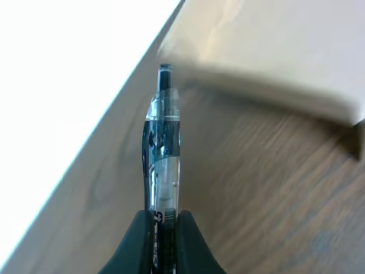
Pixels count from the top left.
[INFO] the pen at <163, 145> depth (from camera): 8.7 cm
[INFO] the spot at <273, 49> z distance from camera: 18.6 cm
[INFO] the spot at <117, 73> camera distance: 40.5 cm
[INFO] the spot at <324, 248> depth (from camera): 21.2 cm
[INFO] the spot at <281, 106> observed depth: 27.1 cm
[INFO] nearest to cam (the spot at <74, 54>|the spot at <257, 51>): the spot at <257, 51>
